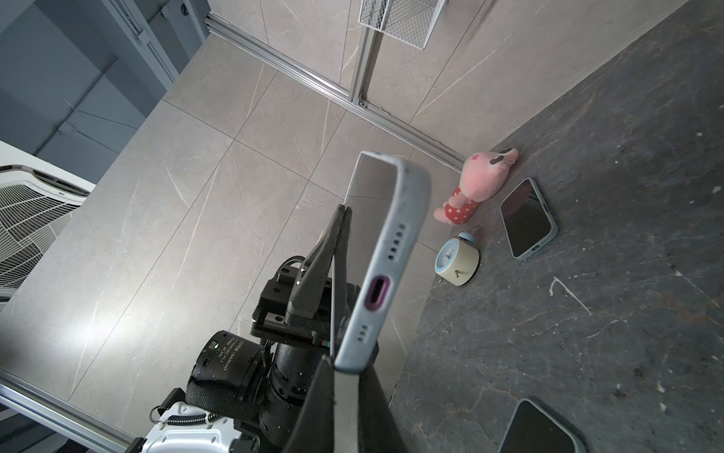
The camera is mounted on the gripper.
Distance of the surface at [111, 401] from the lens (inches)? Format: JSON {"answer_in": 23.6}
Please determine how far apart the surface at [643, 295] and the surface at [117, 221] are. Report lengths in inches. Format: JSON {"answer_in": 39.3}
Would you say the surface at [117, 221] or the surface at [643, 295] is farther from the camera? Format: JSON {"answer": "surface at [117, 221]"}
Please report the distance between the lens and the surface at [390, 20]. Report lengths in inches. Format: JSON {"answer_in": 18.2}
